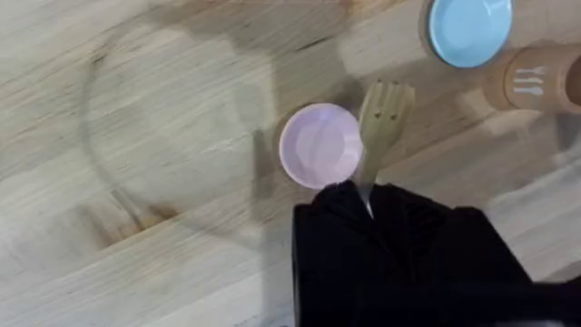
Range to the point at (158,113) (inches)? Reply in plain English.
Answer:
From the viewpoint of this photo, the point at (158,113) is 11 in away.
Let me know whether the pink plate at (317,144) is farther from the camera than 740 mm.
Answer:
no
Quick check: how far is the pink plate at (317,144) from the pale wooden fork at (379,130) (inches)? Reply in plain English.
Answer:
The pink plate at (317,144) and the pale wooden fork at (379,130) sit about 5 in from each other.
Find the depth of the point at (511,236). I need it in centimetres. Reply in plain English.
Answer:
The range from the camera to the point at (511,236) is 38 cm.
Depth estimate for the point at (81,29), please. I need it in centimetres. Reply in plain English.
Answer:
In camera coordinates, the point at (81,29) has a depth of 26 cm.
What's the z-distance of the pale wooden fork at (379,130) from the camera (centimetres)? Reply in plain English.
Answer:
Seen from the camera, the pale wooden fork at (379,130) lies at a depth of 19 cm.
